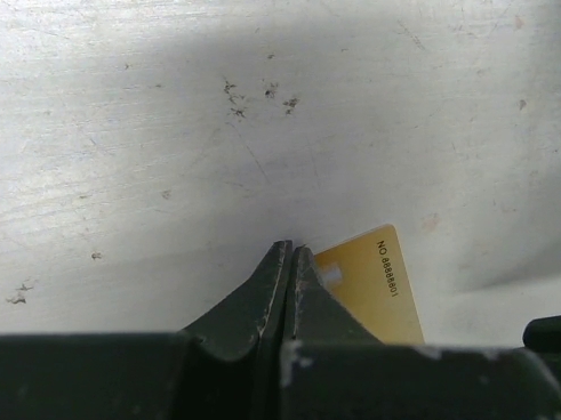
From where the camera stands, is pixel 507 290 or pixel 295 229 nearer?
pixel 295 229

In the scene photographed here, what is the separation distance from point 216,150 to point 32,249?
0.203ft

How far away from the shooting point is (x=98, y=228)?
13.8cm

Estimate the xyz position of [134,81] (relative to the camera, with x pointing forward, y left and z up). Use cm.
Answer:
(12.6, 4.0, 3.6)

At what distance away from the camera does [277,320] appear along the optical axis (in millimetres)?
86

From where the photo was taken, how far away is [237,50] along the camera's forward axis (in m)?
0.13

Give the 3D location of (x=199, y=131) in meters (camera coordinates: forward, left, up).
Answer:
(0.134, 0.024, 0.023)

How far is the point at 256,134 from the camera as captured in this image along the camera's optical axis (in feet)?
0.45

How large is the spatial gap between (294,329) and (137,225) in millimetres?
78

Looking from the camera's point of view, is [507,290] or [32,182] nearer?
[32,182]

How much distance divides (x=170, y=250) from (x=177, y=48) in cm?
6.1

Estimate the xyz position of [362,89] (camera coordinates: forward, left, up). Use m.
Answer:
(0.138, -0.026, 0.037)

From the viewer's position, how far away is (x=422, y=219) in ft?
0.52

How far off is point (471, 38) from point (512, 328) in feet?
0.40

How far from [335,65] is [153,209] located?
2.77 inches

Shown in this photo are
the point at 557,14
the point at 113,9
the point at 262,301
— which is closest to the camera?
the point at 262,301

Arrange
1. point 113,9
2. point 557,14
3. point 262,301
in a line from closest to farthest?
point 262,301
point 113,9
point 557,14

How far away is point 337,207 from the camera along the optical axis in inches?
5.93

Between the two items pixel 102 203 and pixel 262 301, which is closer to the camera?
pixel 262 301

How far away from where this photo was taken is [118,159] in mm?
132

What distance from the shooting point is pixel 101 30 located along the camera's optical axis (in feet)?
0.39

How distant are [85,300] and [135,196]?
0.127 feet

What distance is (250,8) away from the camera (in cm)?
12.4
